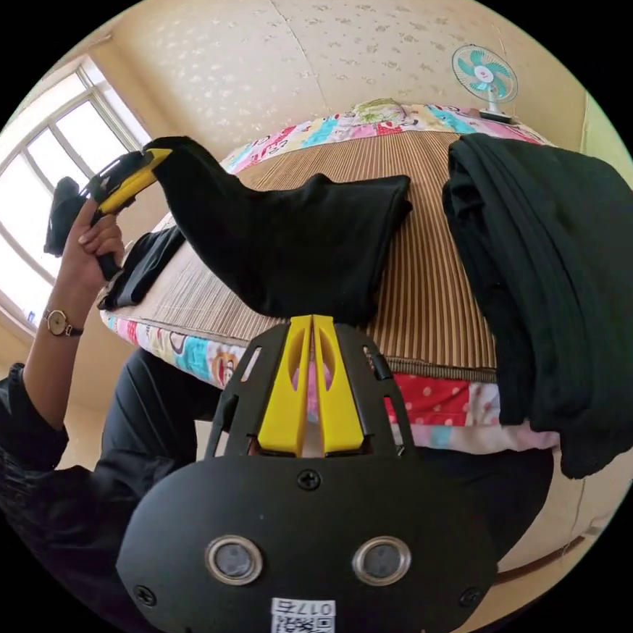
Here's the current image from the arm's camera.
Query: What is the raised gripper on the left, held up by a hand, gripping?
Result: Black fabric
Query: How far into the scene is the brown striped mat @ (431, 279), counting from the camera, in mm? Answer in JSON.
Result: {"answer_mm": 264}
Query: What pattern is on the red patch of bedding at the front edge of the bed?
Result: White polka dots
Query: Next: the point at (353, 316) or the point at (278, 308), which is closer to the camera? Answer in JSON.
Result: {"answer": "point at (353, 316)"}
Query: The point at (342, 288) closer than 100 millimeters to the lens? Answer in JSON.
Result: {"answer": false}
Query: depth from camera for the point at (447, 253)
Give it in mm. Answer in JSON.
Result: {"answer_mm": 276}
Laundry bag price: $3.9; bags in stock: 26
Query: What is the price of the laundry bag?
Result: The laundry bag costs $3.9.
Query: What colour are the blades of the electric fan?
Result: The fan's blades are teal.
